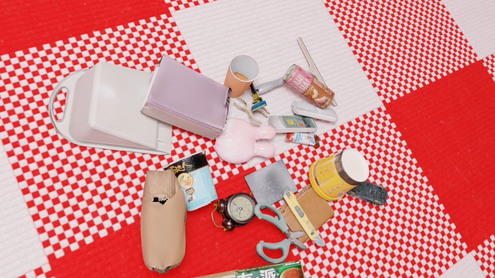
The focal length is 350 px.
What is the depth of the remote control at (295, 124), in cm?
98.2
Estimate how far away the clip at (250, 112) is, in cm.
96.4
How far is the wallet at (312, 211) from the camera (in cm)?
92.3
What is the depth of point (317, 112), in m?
1.008
